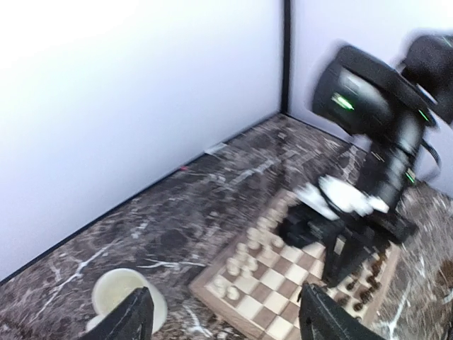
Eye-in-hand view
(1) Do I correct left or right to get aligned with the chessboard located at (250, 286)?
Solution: Right.
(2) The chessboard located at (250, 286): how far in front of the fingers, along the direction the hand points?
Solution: About 7.6 inches.
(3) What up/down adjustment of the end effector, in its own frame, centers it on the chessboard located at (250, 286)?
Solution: Down: 9.0 inches.
